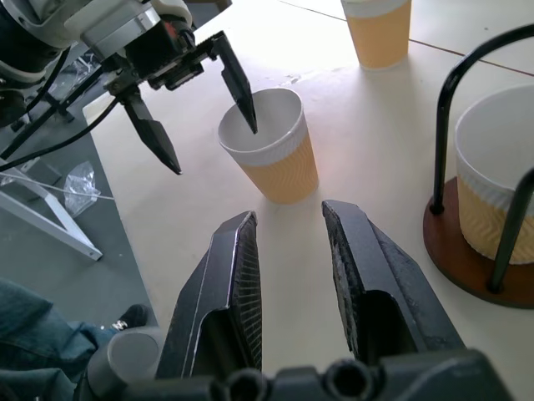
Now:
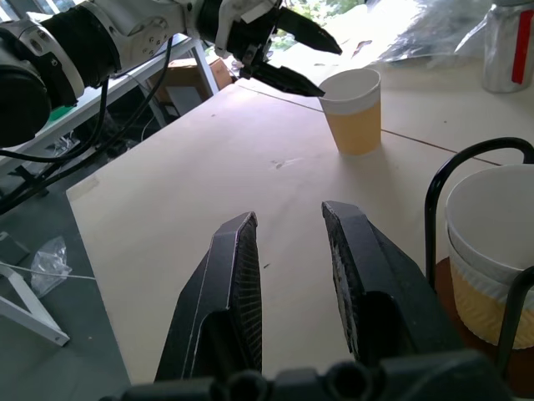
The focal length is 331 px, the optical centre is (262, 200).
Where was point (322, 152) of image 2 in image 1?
[341, 66]
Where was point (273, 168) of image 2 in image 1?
[288, 83]
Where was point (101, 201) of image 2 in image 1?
[115, 119]
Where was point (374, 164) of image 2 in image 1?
[396, 77]
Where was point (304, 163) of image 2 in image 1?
[320, 77]
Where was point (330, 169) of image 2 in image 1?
[348, 83]
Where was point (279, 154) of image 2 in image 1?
[295, 68]
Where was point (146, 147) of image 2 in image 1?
hidden
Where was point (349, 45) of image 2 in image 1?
out of view
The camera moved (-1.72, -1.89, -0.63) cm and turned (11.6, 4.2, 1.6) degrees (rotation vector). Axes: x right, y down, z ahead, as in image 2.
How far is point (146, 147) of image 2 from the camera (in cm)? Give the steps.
In image 1: hidden, so can't triangulate
Depth by eye ≈ 66.3 cm
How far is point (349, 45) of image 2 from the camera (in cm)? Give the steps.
In image 1: out of view, so can't triangulate
Depth by eye ≈ 61.6 cm
